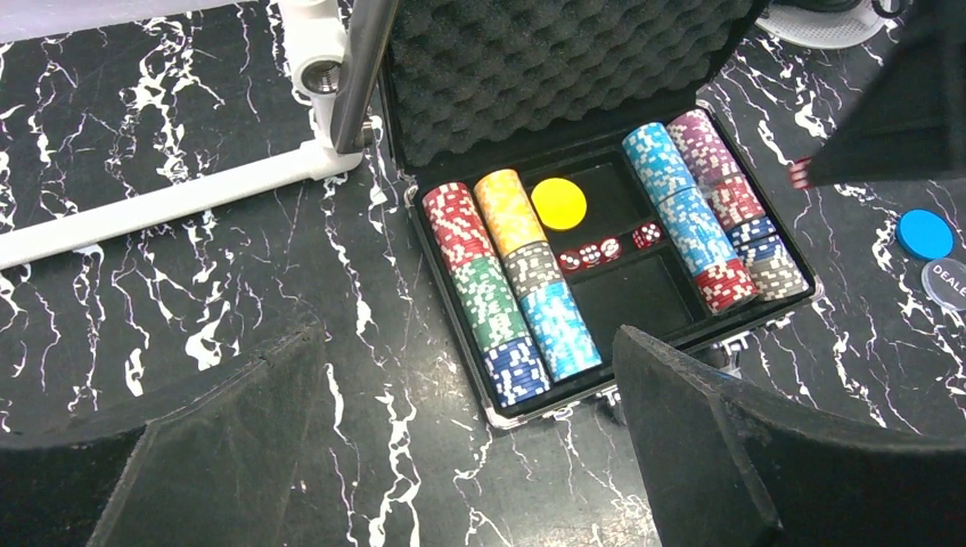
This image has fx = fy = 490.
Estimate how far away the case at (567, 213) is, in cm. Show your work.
Physical span ≈ 30.1 cm
Edges: (419, 242), (757, 178)
Span in the image = √((757 - 419)² + (242 - 178)²) = 344 px
Depth = focal length × physical span / span in the image = 490 × 30.1 / 344 = 42.9 cm
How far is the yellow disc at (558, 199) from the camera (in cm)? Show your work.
Physical span ≈ 4.8 cm
Edges: (548, 179), (572, 227)
Span in the image = √((572 - 548)² + (227 - 179)²) = 54 px
Depth = focal length × physical span / span in the image = 490 × 4.8 / 54 = 43.6 cm
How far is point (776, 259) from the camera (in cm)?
39.1
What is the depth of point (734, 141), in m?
0.440
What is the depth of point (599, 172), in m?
0.449
